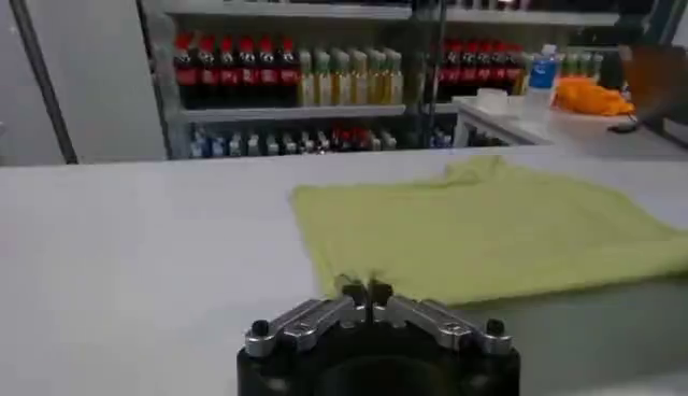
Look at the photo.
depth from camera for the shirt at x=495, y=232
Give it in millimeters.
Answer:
473 millimeters
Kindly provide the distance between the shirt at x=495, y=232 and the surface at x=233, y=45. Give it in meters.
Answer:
1.21 meters
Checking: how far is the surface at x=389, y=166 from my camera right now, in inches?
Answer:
27 inches
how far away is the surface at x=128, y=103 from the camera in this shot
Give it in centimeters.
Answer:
177 centimeters
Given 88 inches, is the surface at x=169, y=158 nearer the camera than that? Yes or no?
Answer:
yes
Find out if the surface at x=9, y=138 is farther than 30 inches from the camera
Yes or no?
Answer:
yes
